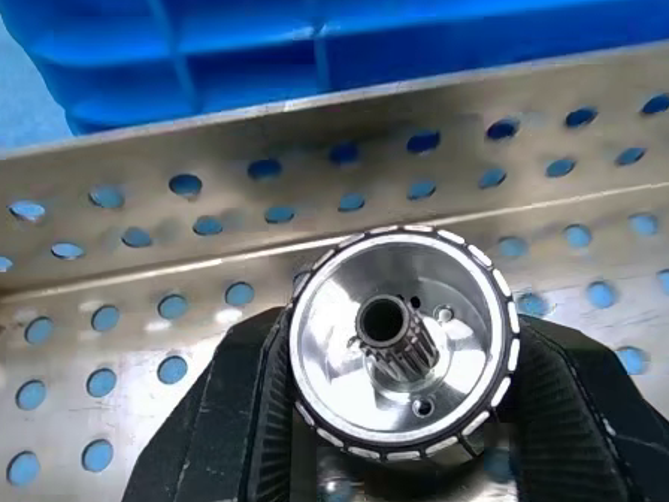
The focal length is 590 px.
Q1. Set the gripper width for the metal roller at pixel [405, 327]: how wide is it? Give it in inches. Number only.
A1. 1.4

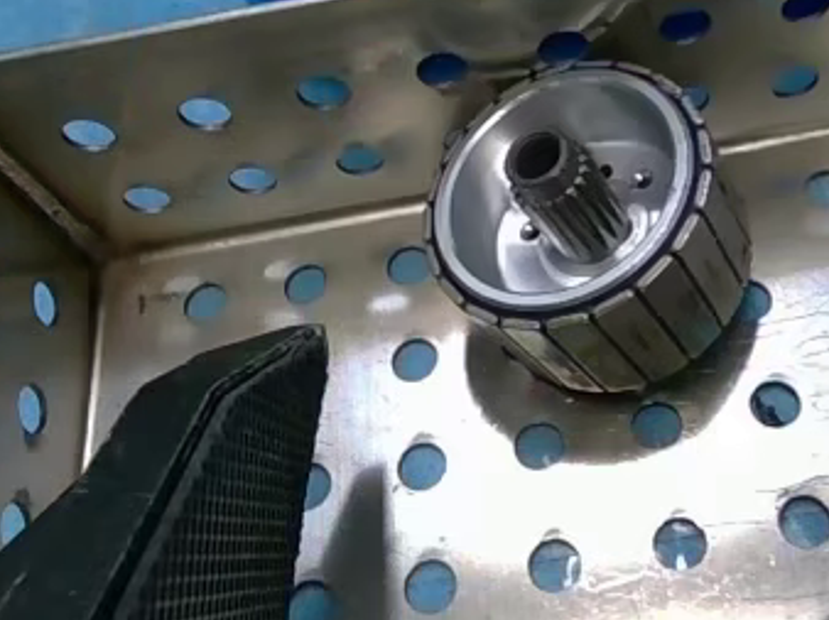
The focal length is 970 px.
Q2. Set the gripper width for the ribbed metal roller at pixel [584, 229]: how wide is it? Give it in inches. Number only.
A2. 1.2

